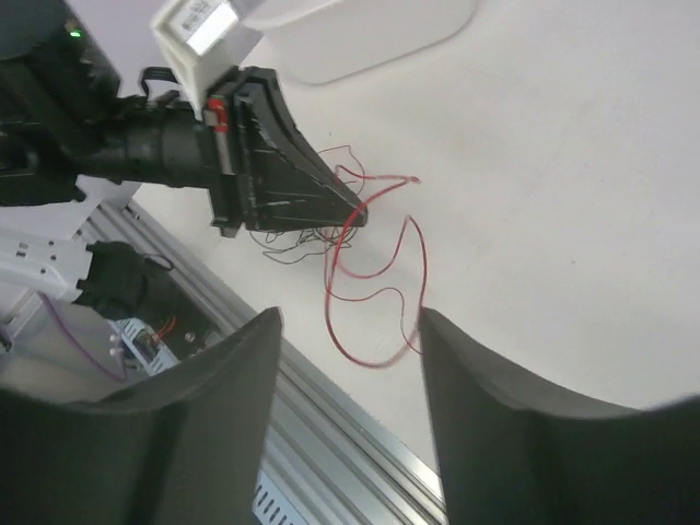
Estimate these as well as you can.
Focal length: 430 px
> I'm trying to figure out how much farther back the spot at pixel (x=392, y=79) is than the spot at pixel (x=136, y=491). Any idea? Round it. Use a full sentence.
Behind the spot at pixel (x=136, y=491), at a greater camera distance, sits the spot at pixel (x=392, y=79), by 58 cm.
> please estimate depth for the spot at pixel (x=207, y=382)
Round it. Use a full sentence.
Along the camera's viewing axis, the spot at pixel (x=207, y=382) is 9 cm out.
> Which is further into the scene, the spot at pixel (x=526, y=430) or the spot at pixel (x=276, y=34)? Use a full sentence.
Between the spot at pixel (x=276, y=34) and the spot at pixel (x=526, y=430), the one that lies farther from the camera is the spot at pixel (x=276, y=34).
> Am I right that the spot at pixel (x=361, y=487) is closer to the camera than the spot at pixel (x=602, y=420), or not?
No.
